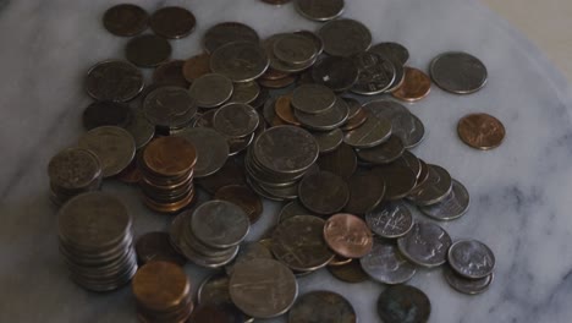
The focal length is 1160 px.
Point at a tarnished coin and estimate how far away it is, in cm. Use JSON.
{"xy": [263, 288], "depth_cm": 40.4}
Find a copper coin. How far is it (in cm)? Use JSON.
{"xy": [480, 131], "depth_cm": 46.3}
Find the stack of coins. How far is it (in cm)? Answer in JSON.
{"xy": [97, 241], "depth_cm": 38.6}
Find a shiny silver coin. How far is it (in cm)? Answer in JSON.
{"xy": [458, 72], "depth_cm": 48.2}
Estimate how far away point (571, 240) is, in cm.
43.7
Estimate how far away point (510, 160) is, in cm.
45.7
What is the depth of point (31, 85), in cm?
45.8
